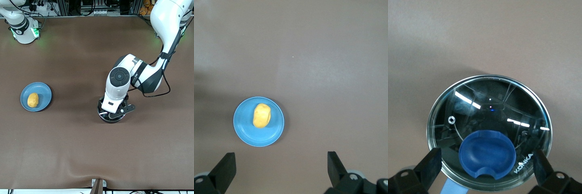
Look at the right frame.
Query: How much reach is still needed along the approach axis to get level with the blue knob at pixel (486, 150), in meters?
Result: 0.005 meters
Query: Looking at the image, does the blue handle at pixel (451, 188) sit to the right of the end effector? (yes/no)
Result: No
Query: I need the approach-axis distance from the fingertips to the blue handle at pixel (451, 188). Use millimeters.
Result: 64 millimeters
